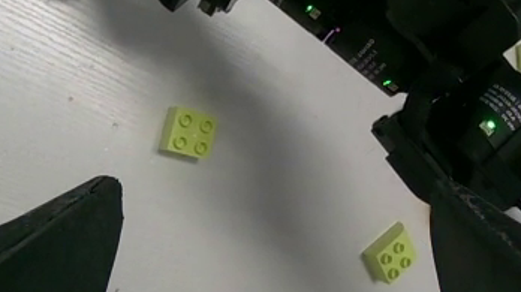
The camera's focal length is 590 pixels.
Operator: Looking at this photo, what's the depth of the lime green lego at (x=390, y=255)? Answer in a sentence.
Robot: The lime green lego at (x=390, y=255) appears at a camera distance of 51.1 cm.
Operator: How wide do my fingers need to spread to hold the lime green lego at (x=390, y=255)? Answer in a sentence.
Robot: The lime green lego at (x=390, y=255) is approximately 4.5 cm in width.
